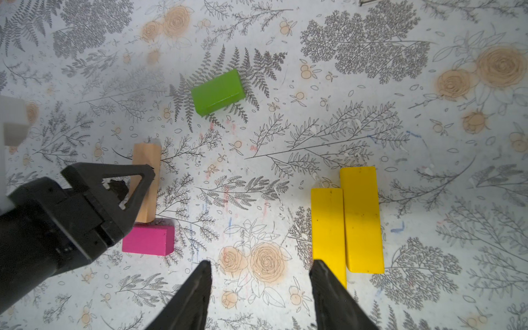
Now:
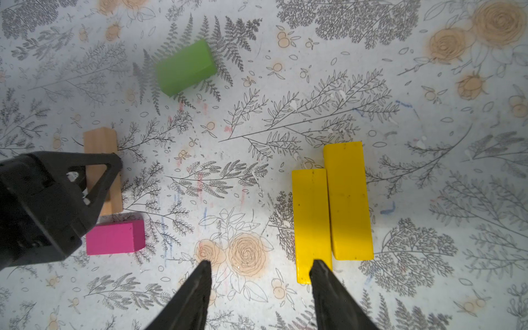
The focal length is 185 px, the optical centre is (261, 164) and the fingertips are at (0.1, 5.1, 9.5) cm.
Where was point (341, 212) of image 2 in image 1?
[355, 229]
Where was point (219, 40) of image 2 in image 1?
[248, 69]
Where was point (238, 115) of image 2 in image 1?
[263, 136]
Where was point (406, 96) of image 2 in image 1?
[416, 127]
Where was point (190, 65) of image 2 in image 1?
[223, 91]
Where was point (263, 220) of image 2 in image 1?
[283, 232]
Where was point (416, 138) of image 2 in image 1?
[425, 165]
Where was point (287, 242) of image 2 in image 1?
[305, 253]
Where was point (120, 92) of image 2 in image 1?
[157, 110]
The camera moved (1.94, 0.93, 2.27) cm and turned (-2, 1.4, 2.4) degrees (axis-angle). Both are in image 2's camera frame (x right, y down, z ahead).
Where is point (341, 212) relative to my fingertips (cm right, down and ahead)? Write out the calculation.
Match in image 1: (355, 229)
Lens distortion: small
With the camera's turn undone = (355, 229) rotated by (2, -1.4, -2.4) degrees = (351, 217)
Parallax in x = 351 - 341 = 10 px
Pixels from centre = 351 - 261 = 90 px
Depth = (focal length * move right - pixels from centre * move ahead) / parallax = (185 * 1.94 - 90 * 2.27) / 10 = (358.9 - 204.3) / 10 = 154.6 / 10 = 15.5 cm
Right of the camera ~ 6.7 cm
Down from the camera ~ 3.8 cm
Offset = (right, down, depth) - fingertips = (6.7, 3.8, 15.5) - (0.1, 5.1, 9.5) = (6.6, -1.3, 6.0) cm
Between the fingers? no
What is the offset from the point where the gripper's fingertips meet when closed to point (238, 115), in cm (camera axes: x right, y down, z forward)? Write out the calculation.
Match in image 1: (263, 136)
Lens distortion: small
With the camera's turn undone = (263, 136) rotated by (2, -1.4, -2.4) degrees = (257, 129)
Parallax in x = 257 - 238 = 19 px
Pixels from centre = 257 - 261 = -4 px
Depth = (focal length * move right - pixels from centre * move ahead) / parallax = (185 * 1.94 - (-4) * 2.27) / 19 = (358.9 - (-9.08)) / 19 = 367.98 / 19 = 19.4 cm
Right of the camera ~ -2.4 cm
Down from the camera ~ -4.8 cm
Offset = (right, down, depth) - fingertips = (-2.4, -4.8, 19.4) - (0.1, 5.1, 9.5) = (-2.5, -9.9, 9.9) cm
Between the fingers? no
